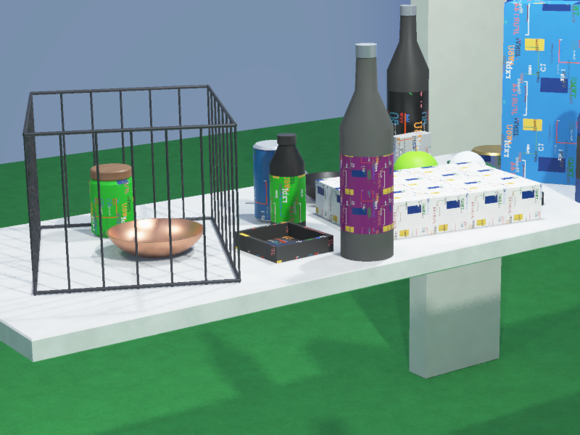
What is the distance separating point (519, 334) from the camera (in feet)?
13.074

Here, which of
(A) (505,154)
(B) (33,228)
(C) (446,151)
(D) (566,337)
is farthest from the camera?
(D) (566,337)

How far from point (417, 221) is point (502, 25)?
164.0cm

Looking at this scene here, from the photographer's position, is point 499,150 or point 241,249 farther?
point 499,150

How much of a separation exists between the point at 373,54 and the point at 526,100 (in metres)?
0.571

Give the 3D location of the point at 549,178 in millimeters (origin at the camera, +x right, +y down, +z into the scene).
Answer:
(453, -68, 2372)

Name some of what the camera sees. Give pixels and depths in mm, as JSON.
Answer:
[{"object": "jar", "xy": [111, 196], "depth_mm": 2043}]

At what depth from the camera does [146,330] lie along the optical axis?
170.0cm

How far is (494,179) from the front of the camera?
7.063 ft

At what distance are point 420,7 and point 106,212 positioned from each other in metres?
1.590

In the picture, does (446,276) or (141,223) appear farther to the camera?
(446,276)

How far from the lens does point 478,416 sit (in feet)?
11.114

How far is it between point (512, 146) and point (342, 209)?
575 millimetres

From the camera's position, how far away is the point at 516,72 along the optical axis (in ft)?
7.719

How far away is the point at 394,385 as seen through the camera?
3605mm

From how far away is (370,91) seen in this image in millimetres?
1878

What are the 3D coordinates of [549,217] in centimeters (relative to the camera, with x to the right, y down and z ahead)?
(41.0, -0.1, 214.3)

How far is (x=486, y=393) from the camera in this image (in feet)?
11.608
